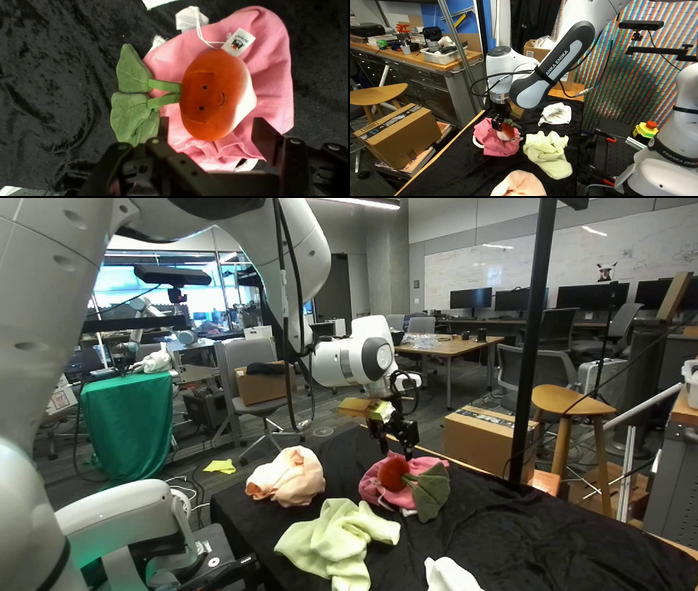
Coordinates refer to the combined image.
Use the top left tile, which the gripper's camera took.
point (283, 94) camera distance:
0.21 m
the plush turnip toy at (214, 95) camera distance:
0.16 m
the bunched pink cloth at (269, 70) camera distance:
0.20 m
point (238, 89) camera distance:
0.16 m
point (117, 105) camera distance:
0.24 m
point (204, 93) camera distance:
0.17 m
